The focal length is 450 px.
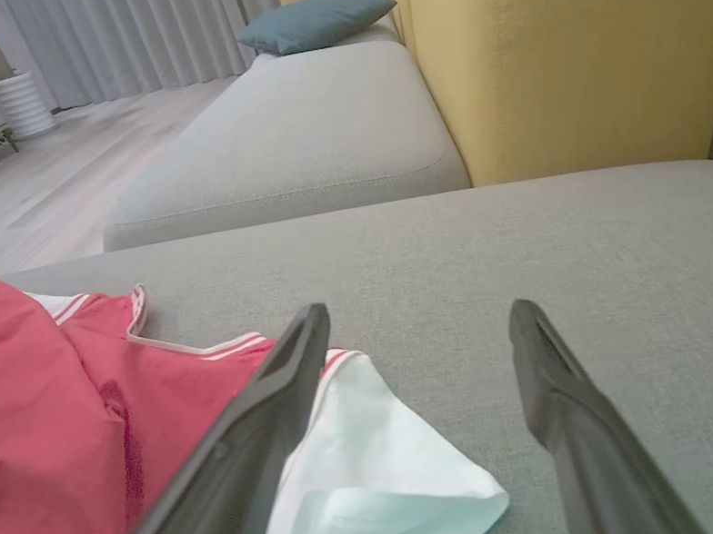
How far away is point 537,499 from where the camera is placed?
0.627 ft

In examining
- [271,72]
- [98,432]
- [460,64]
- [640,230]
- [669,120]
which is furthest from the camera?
[271,72]

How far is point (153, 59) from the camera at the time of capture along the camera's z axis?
3657mm

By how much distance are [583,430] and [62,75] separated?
4.606 metres

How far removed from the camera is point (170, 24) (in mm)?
3516

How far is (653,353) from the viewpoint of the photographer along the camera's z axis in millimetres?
234

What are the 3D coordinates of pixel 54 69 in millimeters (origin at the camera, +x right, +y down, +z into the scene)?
(-2325, -1528, 3724)

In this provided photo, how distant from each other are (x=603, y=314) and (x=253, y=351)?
224mm

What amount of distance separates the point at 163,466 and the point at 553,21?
1.735ft

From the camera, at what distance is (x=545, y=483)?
0.195 meters

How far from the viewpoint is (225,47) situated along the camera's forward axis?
357.5 centimetres

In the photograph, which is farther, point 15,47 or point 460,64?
point 15,47

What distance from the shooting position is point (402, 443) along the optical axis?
0.221 meters

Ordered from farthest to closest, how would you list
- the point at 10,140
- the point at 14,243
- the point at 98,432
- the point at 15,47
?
the point at 15,47
the point at 10,140
the point at 14,243
the point at 98,432

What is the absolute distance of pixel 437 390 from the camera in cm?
24.7

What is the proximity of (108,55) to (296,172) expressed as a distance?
378.1 centimetres

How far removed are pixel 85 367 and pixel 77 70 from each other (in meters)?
4.299

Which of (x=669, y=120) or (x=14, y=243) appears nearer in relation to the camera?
(x=669, y=120)

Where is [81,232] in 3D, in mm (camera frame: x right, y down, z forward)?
(-908, -112, 1595)

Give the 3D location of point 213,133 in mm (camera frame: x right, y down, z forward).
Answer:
(-256, -241, 852)

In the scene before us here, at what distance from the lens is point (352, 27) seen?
1.623m

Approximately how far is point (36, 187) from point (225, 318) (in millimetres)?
2301

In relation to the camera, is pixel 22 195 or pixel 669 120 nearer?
pixel 669 120
